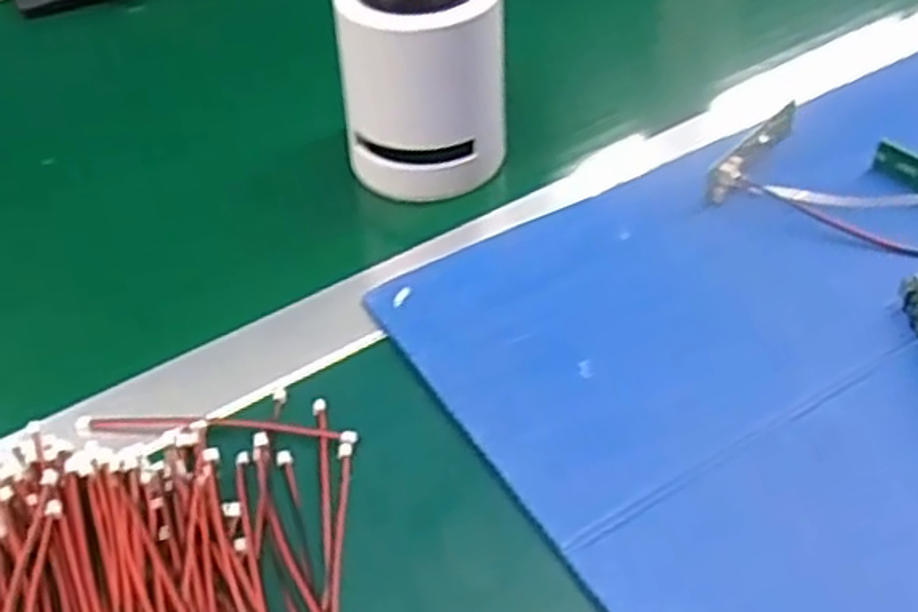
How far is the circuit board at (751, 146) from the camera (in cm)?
44.8
